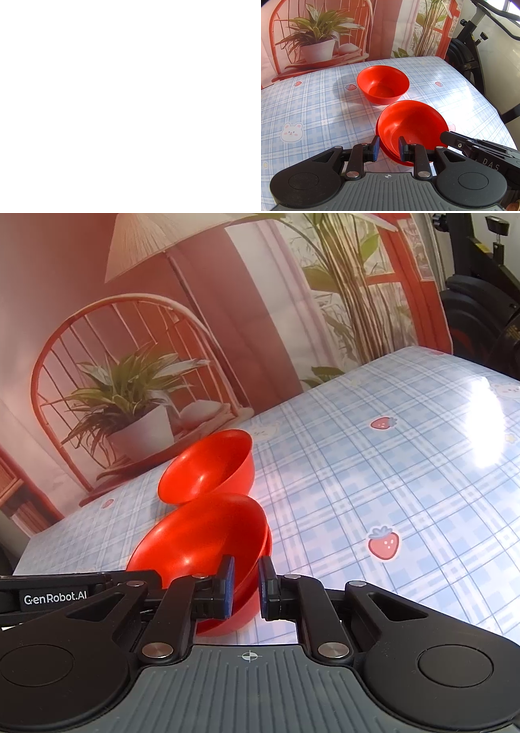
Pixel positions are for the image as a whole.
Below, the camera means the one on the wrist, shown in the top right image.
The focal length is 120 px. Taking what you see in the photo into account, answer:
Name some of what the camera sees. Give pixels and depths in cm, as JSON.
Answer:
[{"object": "table", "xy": [317, 100], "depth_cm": 25.3}, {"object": "printed backdrop", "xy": [325, 32], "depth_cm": 31.7}, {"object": "lone red bowl", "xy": [383, 84], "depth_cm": 29.7}]

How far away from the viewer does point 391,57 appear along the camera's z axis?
1.775 ft

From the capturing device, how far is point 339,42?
0.38 m

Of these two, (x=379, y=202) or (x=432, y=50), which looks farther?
(x=432, y=50)

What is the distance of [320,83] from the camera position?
289 millimetres

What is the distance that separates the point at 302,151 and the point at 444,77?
46.1 centimetres

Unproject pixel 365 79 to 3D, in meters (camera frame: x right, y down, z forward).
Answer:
(-0.052, -0.067, 0.267)

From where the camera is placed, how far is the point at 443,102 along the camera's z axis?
1.007 ft

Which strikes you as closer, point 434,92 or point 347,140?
point 347,140

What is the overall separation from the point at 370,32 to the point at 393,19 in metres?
0.11

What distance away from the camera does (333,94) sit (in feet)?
0.89

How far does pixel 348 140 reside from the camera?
0.21 m

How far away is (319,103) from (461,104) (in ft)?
1.26

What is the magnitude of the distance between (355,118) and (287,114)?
17.4cm

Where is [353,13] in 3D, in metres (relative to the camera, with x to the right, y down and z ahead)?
(-0.120, -0.328, 0.306)

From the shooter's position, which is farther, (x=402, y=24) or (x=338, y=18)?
(x=402, y=24)

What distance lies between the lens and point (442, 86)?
13.90 inches

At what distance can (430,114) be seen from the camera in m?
0.21
